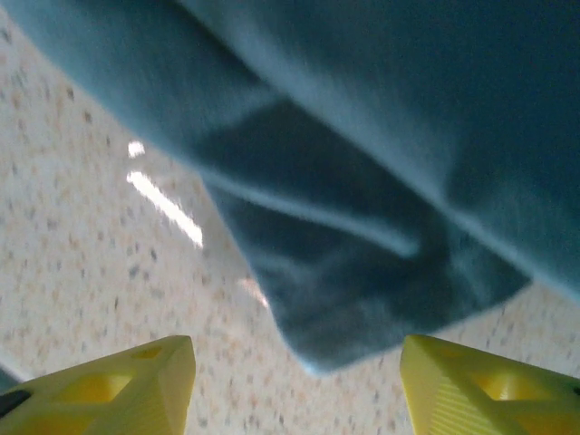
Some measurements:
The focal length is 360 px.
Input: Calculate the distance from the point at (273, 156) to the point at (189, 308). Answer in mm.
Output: The real-world distance between the point at (273, 156) and the point at (189, 308) is approximately 65 millimetres.
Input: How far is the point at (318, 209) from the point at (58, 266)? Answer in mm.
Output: The segment joining the point at (318, 209) and the point at (58, 266) has a length of 96 millimetres.
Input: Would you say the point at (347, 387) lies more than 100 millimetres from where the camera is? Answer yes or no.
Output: Yes.
